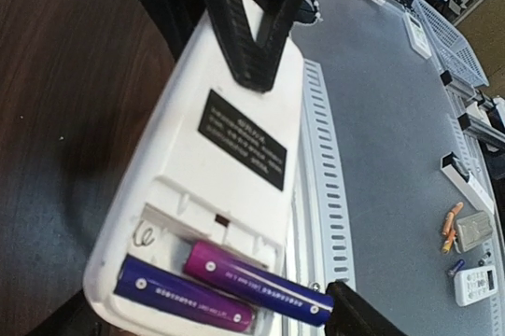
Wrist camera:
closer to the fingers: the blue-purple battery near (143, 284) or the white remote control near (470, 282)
the blue-purple battery
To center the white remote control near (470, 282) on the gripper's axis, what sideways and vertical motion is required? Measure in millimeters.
right 345 millimeters and down 215 millimeters
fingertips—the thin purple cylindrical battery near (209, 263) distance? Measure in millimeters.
around 30 millimeters
